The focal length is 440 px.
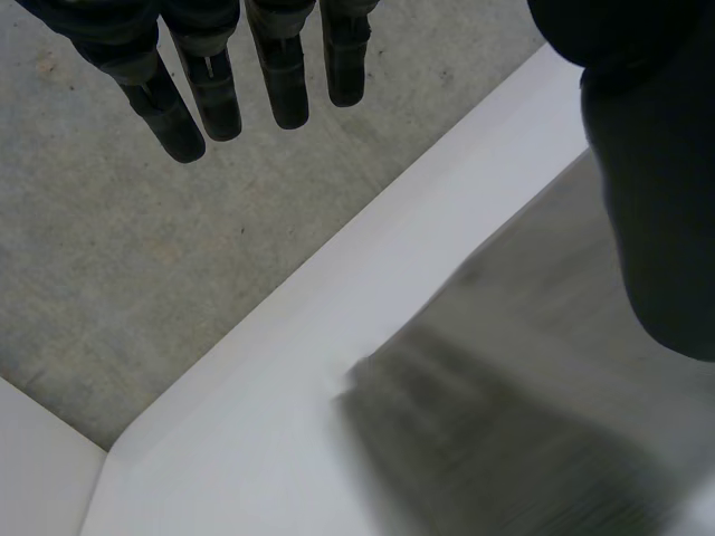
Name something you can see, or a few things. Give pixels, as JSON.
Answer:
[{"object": "towel", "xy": [524, 424]}]

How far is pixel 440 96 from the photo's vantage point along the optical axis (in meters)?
0.734

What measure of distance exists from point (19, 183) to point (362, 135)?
0.471 m

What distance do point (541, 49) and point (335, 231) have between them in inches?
19.26

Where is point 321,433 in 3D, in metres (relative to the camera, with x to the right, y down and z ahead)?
(-0.027, 0.119, 0.320)

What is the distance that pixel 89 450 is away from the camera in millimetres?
587

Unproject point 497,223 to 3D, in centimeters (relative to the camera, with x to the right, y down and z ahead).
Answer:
(12.3, -4.2, 38.6)

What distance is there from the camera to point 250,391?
452mm

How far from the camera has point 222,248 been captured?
648mm

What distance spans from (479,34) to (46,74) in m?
0.648

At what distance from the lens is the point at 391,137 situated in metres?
0.715

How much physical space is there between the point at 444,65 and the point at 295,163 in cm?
30.5

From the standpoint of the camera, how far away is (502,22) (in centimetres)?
75.4

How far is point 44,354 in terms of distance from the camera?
58.8cm

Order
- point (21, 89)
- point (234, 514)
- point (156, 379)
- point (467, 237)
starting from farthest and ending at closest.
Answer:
1. point (156, 379)
2. point (21, 89)
3. point (467, 237)
4. point (234, 514)

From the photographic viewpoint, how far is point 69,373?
1.976 ft

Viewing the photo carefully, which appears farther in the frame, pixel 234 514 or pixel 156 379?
pixel 156 379

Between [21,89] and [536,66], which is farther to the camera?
[536,66]
